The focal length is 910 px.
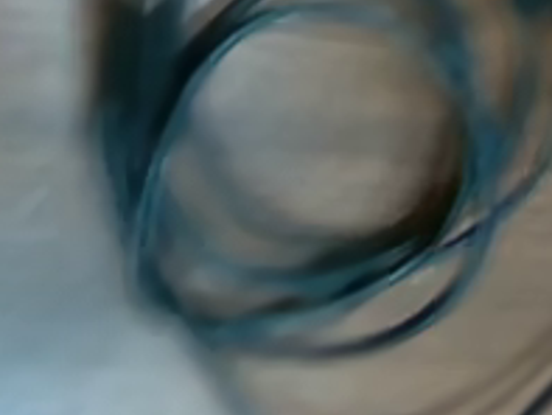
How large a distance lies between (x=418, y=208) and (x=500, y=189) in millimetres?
26

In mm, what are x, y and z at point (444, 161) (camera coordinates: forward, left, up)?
(256, -46, 13)

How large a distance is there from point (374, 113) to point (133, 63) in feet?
0.217

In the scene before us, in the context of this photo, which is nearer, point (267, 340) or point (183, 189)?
point (183, 189)

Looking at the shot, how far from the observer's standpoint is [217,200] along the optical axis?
23.8 cm

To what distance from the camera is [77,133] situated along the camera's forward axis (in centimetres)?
22.1

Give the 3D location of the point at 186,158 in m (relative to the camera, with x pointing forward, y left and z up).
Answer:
(0.232, 0.023, 0.012)

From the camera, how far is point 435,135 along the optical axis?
253 millimetres

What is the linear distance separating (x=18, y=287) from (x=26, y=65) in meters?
0.056

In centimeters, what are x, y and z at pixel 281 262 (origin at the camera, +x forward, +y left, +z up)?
(24.9, -0.1, -1.5)

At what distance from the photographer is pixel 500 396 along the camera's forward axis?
0.938 feet

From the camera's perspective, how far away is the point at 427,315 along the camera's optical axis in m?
0.266

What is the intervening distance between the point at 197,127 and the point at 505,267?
10.4 cm

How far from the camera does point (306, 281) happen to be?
25.0 centimetres

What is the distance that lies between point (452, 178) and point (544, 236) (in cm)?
3.8

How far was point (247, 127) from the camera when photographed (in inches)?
9.25

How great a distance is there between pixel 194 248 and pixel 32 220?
0.141 feet

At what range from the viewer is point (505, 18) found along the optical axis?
0.817ft

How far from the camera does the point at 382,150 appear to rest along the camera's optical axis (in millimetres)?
249
